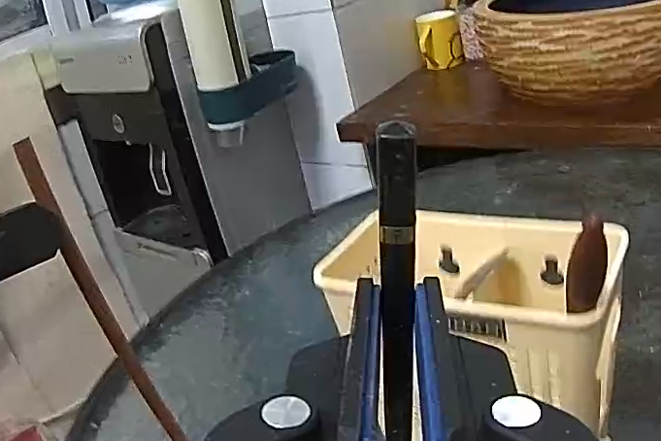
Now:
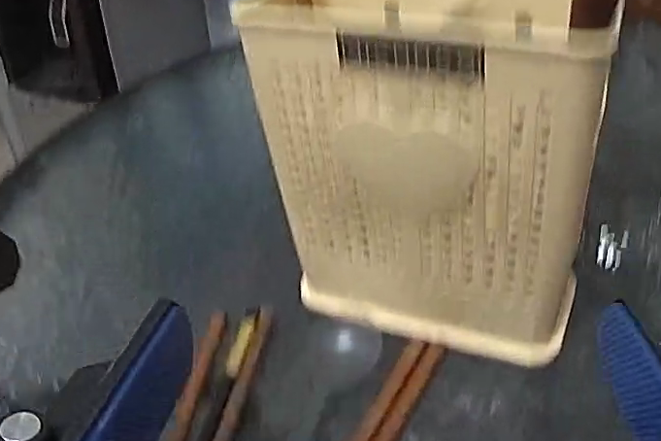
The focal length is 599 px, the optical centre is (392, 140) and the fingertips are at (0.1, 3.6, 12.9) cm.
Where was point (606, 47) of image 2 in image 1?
[599, 311]
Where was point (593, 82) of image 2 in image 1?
[590, 341]
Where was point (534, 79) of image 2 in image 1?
[543, 342]
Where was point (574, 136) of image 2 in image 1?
[579, 373]
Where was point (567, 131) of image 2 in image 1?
[573, 371]
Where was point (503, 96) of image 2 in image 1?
[521, 352]
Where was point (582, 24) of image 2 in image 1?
[576, 304]
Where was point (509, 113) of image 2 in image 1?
[527, 363]
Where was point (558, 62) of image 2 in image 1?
[561, 331]
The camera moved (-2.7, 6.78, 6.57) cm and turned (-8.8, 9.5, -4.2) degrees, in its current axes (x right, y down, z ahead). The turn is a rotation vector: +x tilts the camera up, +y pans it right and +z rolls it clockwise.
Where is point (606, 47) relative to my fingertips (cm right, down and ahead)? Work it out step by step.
Match in image 1: (599, 311)
Lens distortion: too large to triangulate
Depth ≈ 17.3 cm
Right of the camera ≈ 6.5 cm
Down from the camera ≈ -2.8 cm
From the fingertips = (right, down, depth) − fingertips = (6.5, -2.8, 17.3) − (0.1, 3.6, 12.9) = (6.4, -6.4, 4.4) cm
Is that point where the fingertips would close? no
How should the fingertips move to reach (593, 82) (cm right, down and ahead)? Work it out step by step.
Match in image 1: (590, 341)
Lens distortion: too large to triangulate
Depth ≈ 18.2 cm
Right of the camera ≈ 6.4 cm
Down from the camera ≈ -1.8 cm
From the fingertips = (right, down, depth) − fingertips = (6.4, -1.8, 18.2) − (0.1, 3.6, 12.9) = (6.3, -5.4, 5.3) cm
Is that point where the fingertips would close? no
